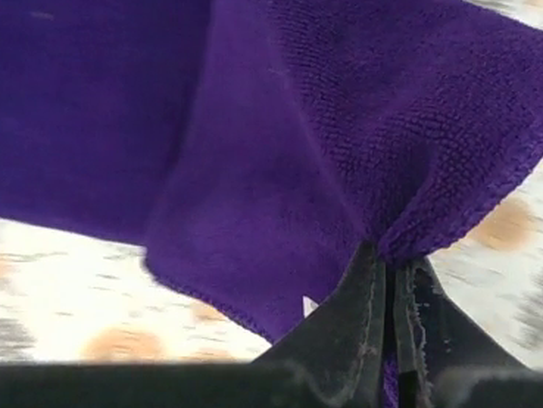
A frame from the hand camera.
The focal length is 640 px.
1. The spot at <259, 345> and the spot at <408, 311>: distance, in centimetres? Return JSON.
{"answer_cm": 25.2}
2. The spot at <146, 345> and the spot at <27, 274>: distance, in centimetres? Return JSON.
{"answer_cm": 6.5}
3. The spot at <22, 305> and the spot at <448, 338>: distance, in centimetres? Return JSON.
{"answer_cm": 28.6}
